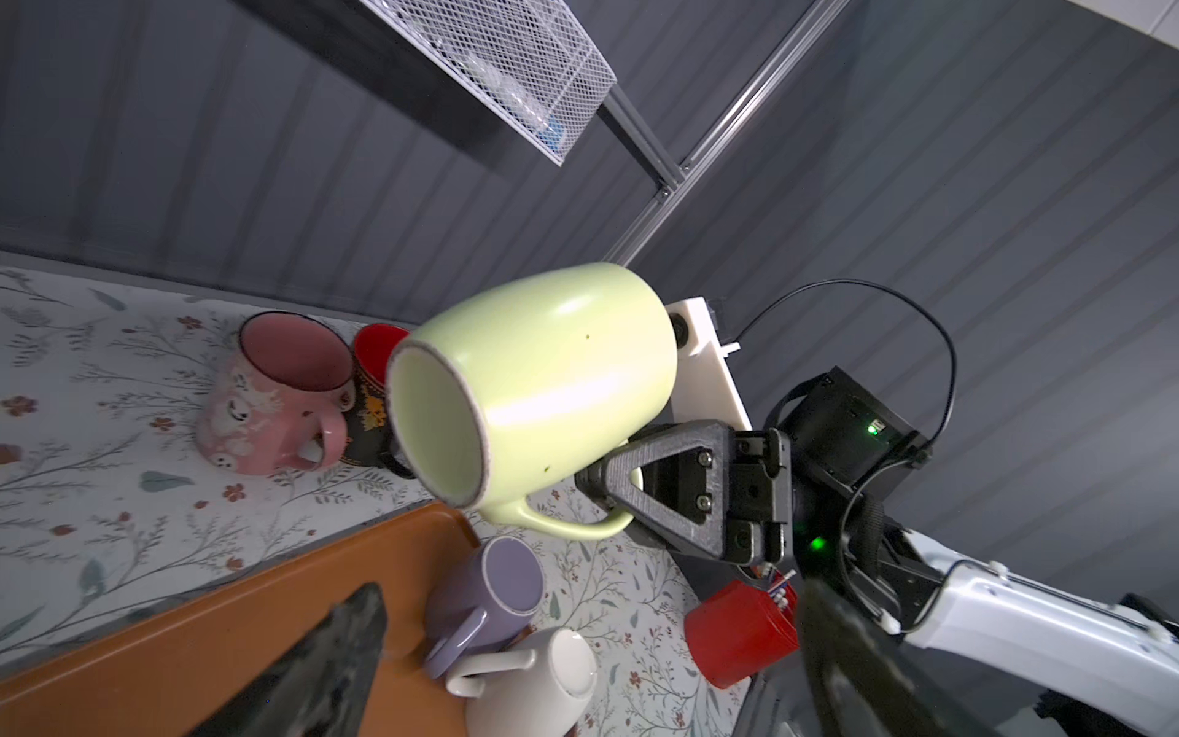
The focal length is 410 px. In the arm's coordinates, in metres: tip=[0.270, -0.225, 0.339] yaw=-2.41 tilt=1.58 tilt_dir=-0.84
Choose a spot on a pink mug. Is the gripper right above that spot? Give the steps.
Pink mug: at (275, 397)
Spot straight below the gripper: below the picture
Gap right in the picture ≈ -0.144 m
Gap up in the picture ≈ 0.224 m
Picture right, in the arm's axes = (cos(yaw), sin(yaw)) = (cos(-2.41), sin(-2.41)) = (-0.744, -0.668)
Picture up, in the arm's axes = (-sin(yaw), cos(yaw)) = (0.668, -0.744)
Move = gap right × picture right + gap up × picture up = -0.144 × (-0.744, -0.668) + 0.224 × (0.668, -0.744) = (0.257, -0.070) m
New position = tip + move = (0.270, -0.225) + (0.257, -0.070) = (0.527, -0.295) m
Distance to move = √(0.257² + (-0.070)²) = 0.266 m
Lined up (within 0.02 m)? 0.266 ≥ 0.02, so no
